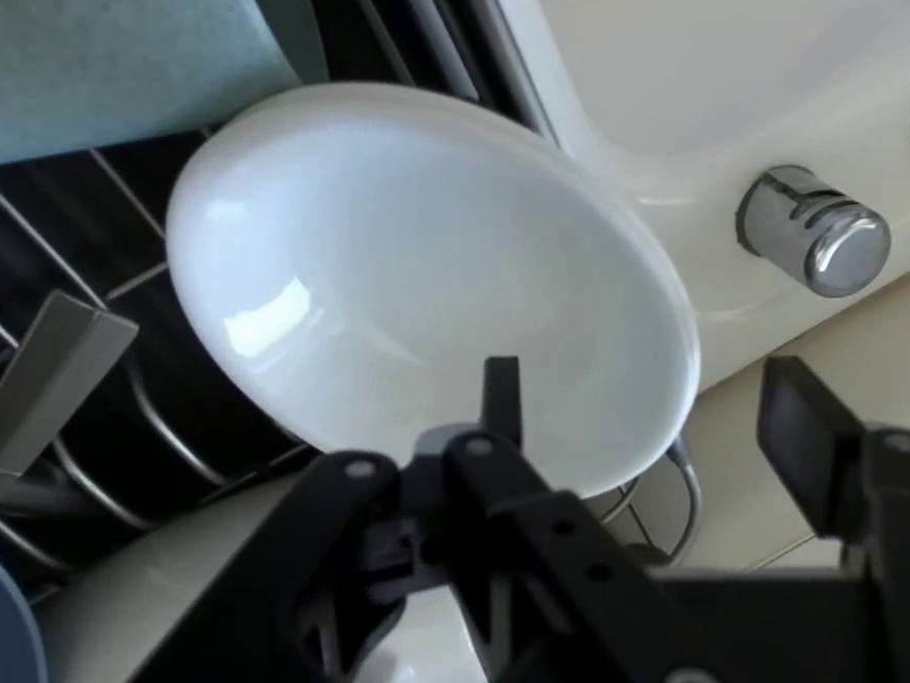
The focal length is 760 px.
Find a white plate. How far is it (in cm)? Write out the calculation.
Position in the image: (418, 248)
Edge pixels: (166, 234), (696, 326)
Size in pixels = sqrt((696 - 166)^2 + (326 - 234)^2) = 538 px
Physical size: about 11.8 cm
Distance from the camera = focal length * physical size / size in pixels = 760 * 11.8 / 538 = 16.7 cm
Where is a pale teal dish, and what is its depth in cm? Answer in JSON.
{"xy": [46, 52], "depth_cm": 13.9}
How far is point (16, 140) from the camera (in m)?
0.158
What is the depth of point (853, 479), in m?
0.129
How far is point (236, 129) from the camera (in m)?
0.155
